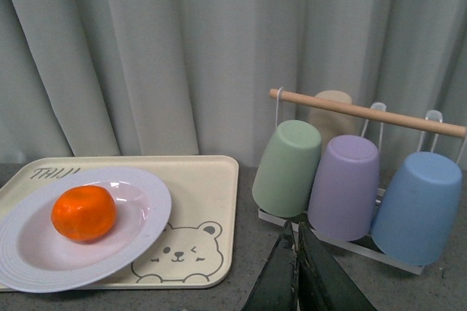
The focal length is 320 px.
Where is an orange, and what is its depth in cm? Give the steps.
Location: (84, 213)
Endpoints: (84, 186), (84, 240)
Size in the image = 240 - 186 = 54 px
Physical size ~ 7.2 cm
Depth = focal length * physical size / size in the image = 320 * 7.2 / 54 = 42.7 cm
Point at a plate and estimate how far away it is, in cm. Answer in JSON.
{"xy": [41, 262], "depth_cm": 39.9}
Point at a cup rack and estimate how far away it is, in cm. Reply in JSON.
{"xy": [432, 124], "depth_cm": 36.6}
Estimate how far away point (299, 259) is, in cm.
8.3
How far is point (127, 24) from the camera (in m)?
0.441
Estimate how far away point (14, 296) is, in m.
0.378
